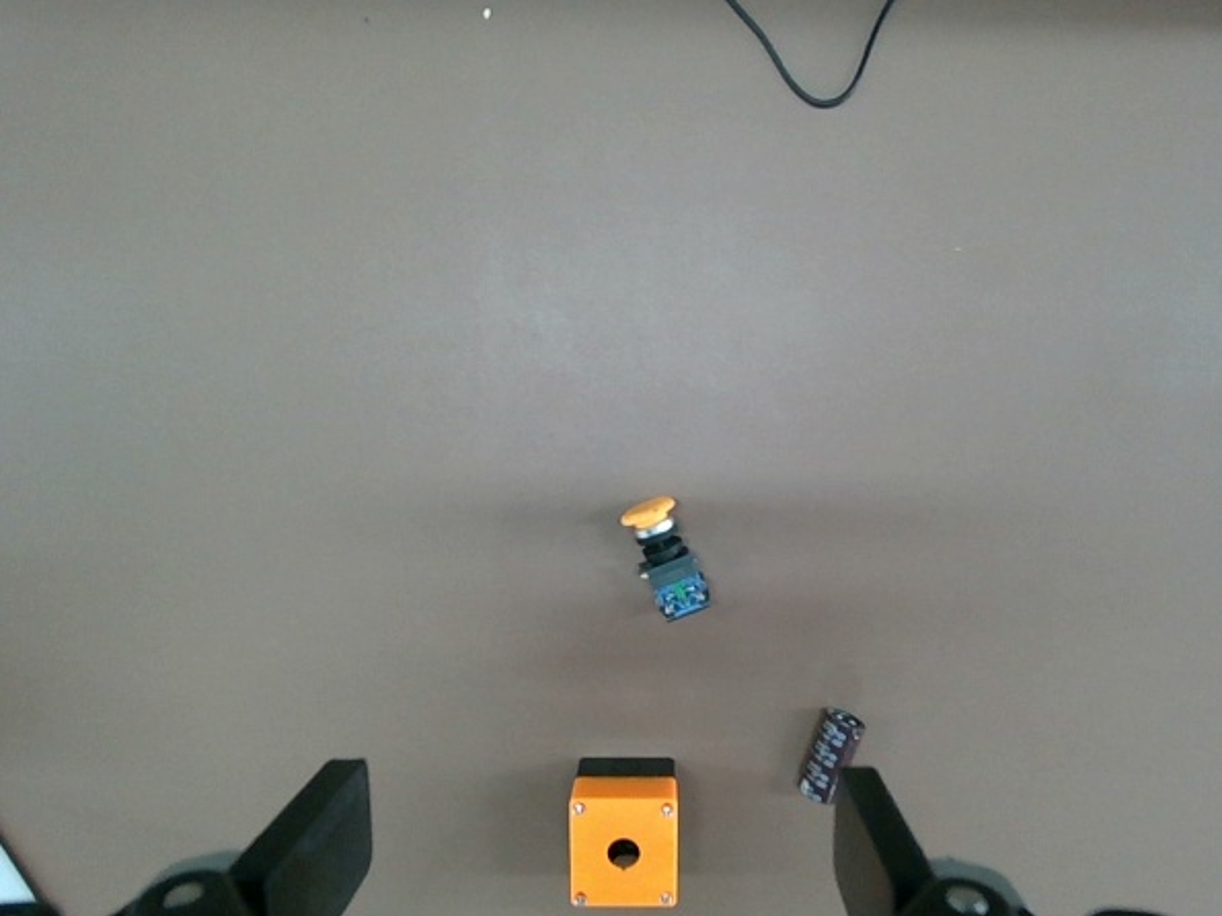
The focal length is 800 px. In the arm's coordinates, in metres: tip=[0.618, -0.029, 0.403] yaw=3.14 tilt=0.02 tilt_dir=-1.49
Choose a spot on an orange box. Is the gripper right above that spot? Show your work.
Orange box: pixel (623, 843)
Spot straight below the gripper: (642, 534)
Error right in the picture: about -0.017 m
Error up in the picture: about -0.209 m
Picture right, in the arm's axes = (cos(yaw), sin(yaw)) = (cos(3.14), sin(3.14)) = (-1.000, 0.002)
Picture up, in the arm's axes = (-sin(yaw), cos(yaw)) = (-0.002, -1.000)
Move = error right * picture right + error up * picture up = -0.017 * (-1.000, 0.002) + (-0.209) * (-0.002, -1.000) = (0.017, 0.209) m
New position = tip + move = (0.618, -0.029) + (0.017, 0.209) = (0.635, 0.180) m
Distance to move = sqrt(0.017^2 + 0.209^2) = 0.210 m
Lined up (within 0.02 m)? 0.210 >= 0.02, so no
